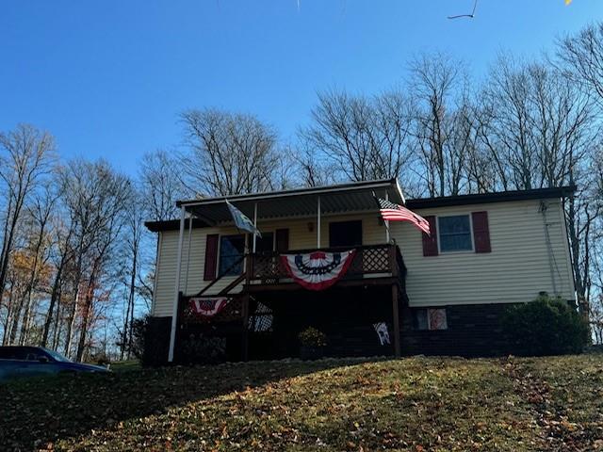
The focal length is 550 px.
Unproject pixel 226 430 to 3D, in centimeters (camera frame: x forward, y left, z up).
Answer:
(793, 107, -294)

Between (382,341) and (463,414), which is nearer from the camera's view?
(463,414)

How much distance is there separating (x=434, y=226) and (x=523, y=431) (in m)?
10.0

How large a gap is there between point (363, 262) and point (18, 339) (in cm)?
2794

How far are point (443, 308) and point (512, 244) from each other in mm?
2679

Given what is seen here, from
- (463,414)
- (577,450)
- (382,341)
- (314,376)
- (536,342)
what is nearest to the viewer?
(577,450)

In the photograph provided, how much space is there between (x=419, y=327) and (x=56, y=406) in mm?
9925

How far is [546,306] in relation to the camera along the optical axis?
13195mm

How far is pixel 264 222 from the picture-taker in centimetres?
1834

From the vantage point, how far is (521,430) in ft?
23.4

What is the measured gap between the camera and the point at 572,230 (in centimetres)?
2592

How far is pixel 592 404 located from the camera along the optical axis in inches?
315

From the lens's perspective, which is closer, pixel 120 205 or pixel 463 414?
pixel 463 414

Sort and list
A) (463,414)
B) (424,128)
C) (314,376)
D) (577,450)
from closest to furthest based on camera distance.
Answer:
1. (577,450)
2. (463,414)
3. (314,376)
4. (424,128)

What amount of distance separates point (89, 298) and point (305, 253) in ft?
73.9

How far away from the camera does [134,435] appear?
8.13 meters

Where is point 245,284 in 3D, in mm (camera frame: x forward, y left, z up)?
(14922, 1512, -1588)

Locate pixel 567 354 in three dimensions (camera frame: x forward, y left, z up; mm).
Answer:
(12828, -6171, -2982)

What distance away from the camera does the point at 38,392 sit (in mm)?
11188

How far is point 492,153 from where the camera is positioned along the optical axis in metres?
28.4

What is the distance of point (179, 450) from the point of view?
744 cm

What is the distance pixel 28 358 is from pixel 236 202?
22.7ft

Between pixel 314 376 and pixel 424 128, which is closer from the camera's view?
pixel 314 376
